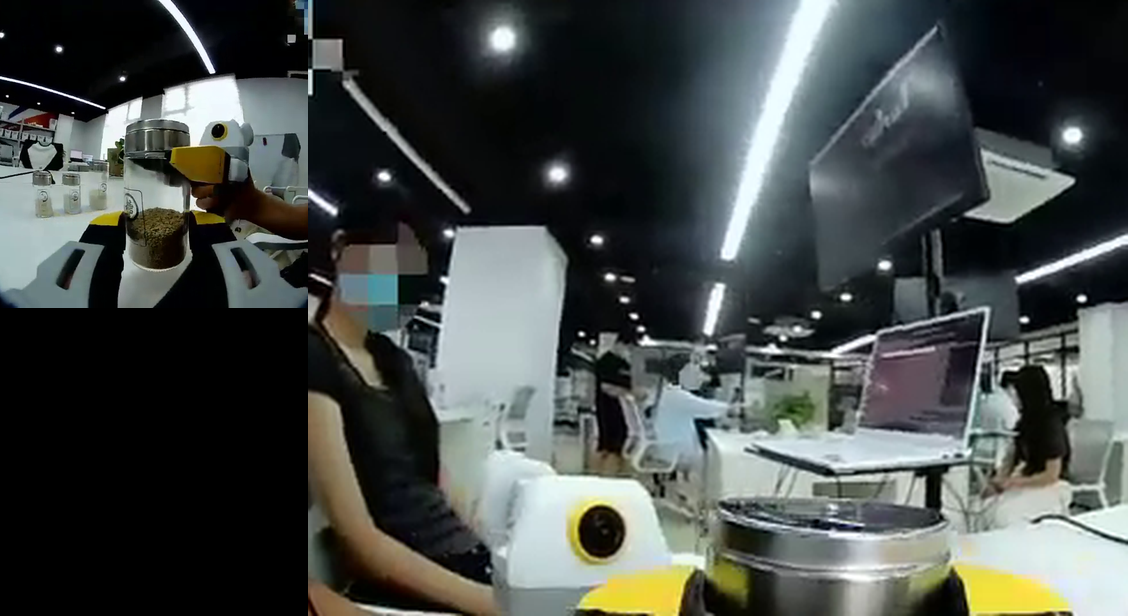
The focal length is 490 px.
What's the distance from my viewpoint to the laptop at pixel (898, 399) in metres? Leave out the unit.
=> 0.9
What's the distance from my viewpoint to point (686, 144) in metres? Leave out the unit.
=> 3.7
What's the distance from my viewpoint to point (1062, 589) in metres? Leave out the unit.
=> 0.3
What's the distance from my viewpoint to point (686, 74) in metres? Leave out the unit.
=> 2.9
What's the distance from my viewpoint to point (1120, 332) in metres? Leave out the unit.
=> 4.3
